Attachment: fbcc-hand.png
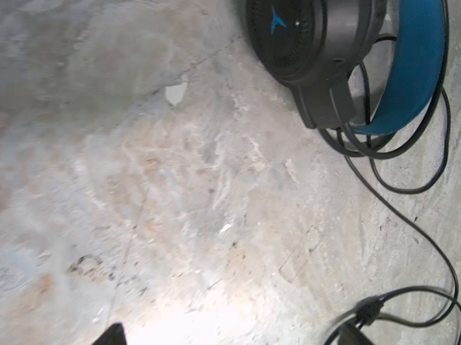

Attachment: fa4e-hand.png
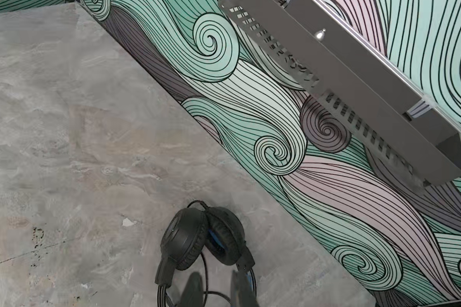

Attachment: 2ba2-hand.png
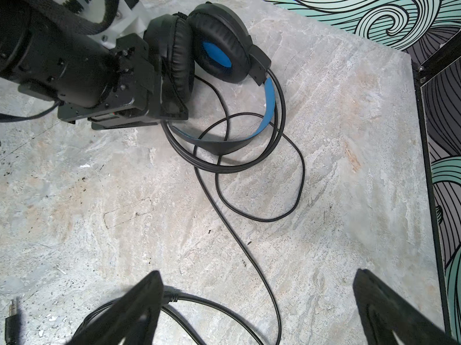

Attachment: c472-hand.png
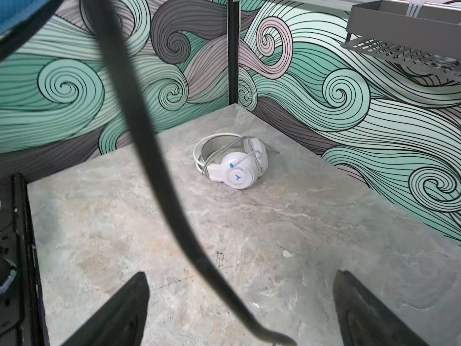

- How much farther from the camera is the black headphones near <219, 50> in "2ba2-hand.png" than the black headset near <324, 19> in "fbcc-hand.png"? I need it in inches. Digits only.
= 4.4
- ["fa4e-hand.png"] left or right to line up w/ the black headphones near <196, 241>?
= left
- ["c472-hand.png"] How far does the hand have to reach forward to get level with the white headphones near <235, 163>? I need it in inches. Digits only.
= 16.2
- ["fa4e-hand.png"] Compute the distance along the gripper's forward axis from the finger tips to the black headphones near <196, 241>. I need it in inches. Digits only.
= 9.9
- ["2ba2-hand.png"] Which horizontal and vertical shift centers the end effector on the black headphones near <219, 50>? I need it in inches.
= left by 2.0, up by 4.1
